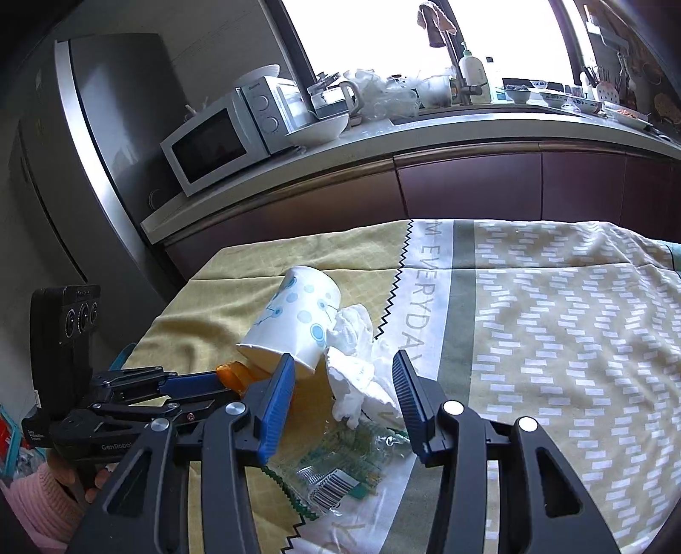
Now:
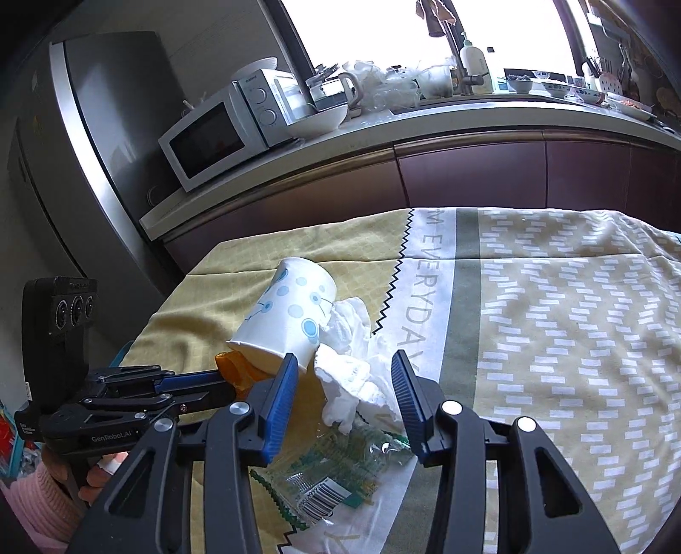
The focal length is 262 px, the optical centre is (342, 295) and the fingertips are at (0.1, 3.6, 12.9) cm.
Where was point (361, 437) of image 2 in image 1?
[366, 432]
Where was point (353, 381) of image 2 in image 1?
[360, 380]
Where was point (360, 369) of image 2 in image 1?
[366, 369]
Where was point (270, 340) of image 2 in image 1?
[280, 343]
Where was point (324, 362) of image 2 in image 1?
[335, 362]
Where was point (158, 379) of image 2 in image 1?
[161, 380]
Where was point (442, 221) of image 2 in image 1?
[439, 232]
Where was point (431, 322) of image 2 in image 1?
[429, 328]
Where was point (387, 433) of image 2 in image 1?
[390, 429]
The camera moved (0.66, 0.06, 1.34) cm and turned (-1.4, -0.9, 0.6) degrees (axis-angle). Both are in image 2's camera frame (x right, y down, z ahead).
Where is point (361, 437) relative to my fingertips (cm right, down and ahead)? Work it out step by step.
Match in image 1: (366, 432)
Lens distortion: noticeable, but triangulation still works here
Corrected for the turn = (366, 432) rotated by (1.4, 0.9, -0.6) degrees = (371, 424)
Shift in y = 424 − 437 = -13 px
Pixels from centre = 424 − 295 = 129 px
Depth = (focal length × move down − pixels from centre × move ahead) / shift = (262 × 0.06 − 129 × 1.34) / (-13) = (15.72 − 172.86) / (-13) = -157.14 / (-13) = 12.1 cm
Right of the camera ≈ 0.9 cm
Down from the camera ≈ 7.3 cm
From the fingertips = (right, down, depth) − fingertips = (0.9, 7.3, 12.1) − (0.1, 3.6, 12.9) = (0.8, 3.7, -0.8) cm
Would closing now pinch that exact spot? no
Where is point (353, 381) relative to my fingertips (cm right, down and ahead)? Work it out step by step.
Match in image 1: (360, 380)
Lens distortion: small
Corrected for the turn = (360, 380) rotated by (1.4, 0.9, -0.6) degrees = (365, 373)
Shift in x = 365 − 353 = 12 px
Pixels from centre = 365 − 342 = 23 px
Depth = (focal length × move right − pixels from centre × move ahead) / shift = (262 × 0.66 − 23 × 1.34) / 12 = (172.92 − 30.82) / 12 = 142.1 / 12 = 11.8 cm
Right of the camera = (x − centre x) × depth / focal length = (353 − 342) × 11.8 / 262 = 0.5 cm
Down from the camera = (y − centre y) × depth / focal length = (381 − 295) × 11.8 / 262 = 3.9 cm
From the fingertips = (right, down, depth) − fingertips = (0.5, 3.9, 11.8) − (0.1, 3.6, 12.9) = (0.4, 0.3, -1.1) cm
Would closing now pinch that exact spot? yes
